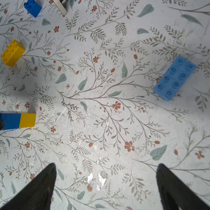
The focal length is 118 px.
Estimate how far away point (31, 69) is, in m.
0.32
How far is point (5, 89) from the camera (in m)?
0.34
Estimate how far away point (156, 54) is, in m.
0.22
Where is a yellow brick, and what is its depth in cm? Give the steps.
Location: (12, 53)
Edge pixels: (4, 63), (20, 43)
Span in pixels = √((20 − 4)² + (63 − 43)²) = 26 px
Real span ≈ 7.0 cm
Distance from the camera = focal length × real span ÷ span in pixels = 118 × 7.0 ÷ 26 = 31.8 cm
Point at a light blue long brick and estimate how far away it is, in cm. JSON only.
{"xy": [174, 78], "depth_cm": 19.0}
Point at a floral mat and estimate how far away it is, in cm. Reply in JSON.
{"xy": [19, 145], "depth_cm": 30.8}
